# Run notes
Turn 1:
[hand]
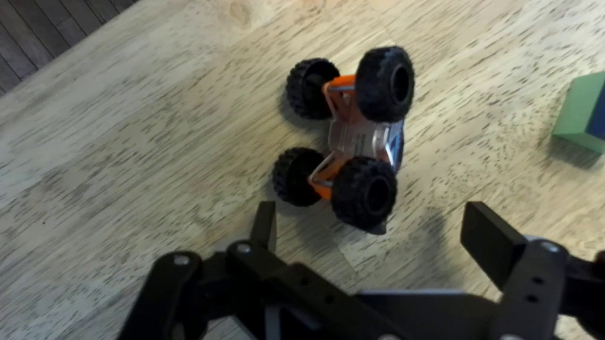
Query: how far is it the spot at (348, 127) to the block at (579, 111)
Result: Best guess: 11.7 cm.
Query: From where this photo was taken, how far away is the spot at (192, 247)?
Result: Maybe 17.0 cm.
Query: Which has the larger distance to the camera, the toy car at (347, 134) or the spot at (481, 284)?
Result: The spot at (481, 284) is the farther one.
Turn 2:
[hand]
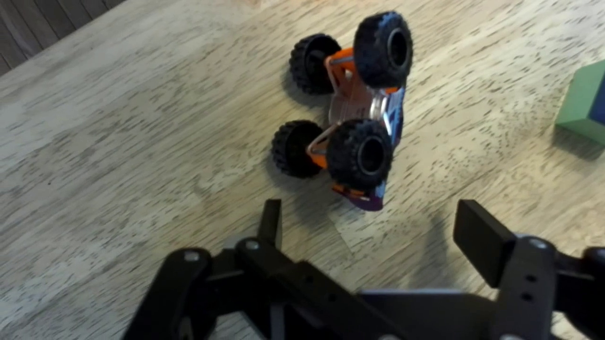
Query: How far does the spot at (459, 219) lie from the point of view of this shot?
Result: It's 15.7 cm away.
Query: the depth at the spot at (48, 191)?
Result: It's roughly 16.8 cm from the lens.
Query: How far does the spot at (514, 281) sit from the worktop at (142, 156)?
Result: Close to 16.1 cm.
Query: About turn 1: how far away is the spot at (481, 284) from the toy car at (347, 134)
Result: It's about 11.3 cm.
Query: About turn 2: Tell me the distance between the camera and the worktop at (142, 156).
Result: Its depth is about 17.0 cm.
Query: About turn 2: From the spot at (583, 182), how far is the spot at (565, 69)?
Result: Close to 6.0 cm.
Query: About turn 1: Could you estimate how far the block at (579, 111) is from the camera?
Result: About 16.9 cm from the camera.
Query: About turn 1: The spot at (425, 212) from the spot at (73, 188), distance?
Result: It's about 17.2 cm.
